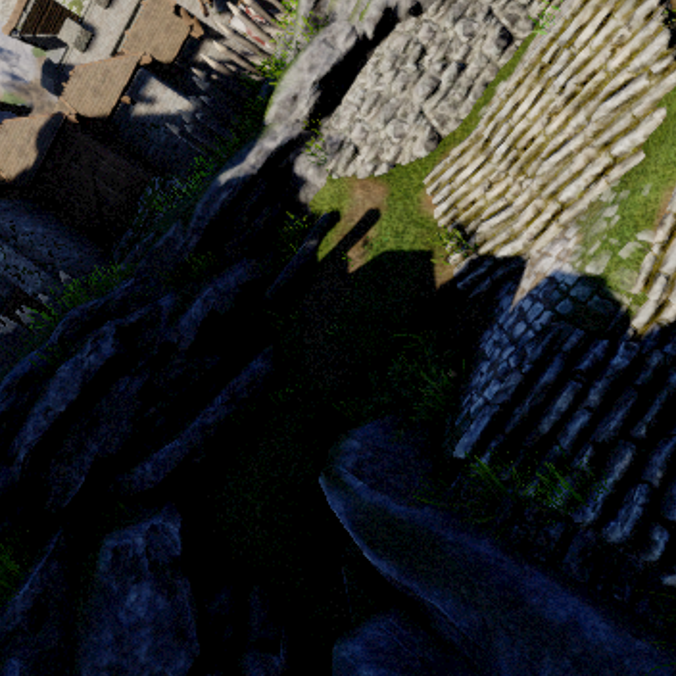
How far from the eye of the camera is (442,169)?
13.3m

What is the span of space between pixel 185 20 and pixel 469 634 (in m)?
23.4

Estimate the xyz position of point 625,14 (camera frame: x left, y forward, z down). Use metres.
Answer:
(-4.20, 9.36, -4.84)

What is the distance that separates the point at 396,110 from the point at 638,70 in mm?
6163

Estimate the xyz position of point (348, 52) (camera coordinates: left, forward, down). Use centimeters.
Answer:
(-20, 1438, -686)

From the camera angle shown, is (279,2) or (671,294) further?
(279,2)

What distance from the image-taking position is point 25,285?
18.6 m

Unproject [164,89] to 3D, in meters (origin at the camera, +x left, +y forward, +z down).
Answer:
(6.83, 22.77, -9.78)

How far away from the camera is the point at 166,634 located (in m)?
8.65

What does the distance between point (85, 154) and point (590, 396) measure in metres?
19.0

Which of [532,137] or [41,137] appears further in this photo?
[41,137]

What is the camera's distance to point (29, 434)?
1026 cm

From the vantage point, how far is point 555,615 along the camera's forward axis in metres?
6.40

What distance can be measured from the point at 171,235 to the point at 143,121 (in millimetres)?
11270

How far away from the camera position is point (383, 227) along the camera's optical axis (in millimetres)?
13868

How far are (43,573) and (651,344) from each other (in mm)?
9092

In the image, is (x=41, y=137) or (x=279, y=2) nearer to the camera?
(x=279, y=2)

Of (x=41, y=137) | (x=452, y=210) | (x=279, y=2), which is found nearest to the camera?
(x=452, y=210)

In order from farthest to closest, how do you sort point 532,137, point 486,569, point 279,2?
point 279,2, point 532,137, point 486,569

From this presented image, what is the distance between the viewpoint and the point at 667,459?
6655 mm

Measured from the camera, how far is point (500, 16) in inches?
555

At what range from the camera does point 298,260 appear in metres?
14.4

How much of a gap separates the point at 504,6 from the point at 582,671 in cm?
1338
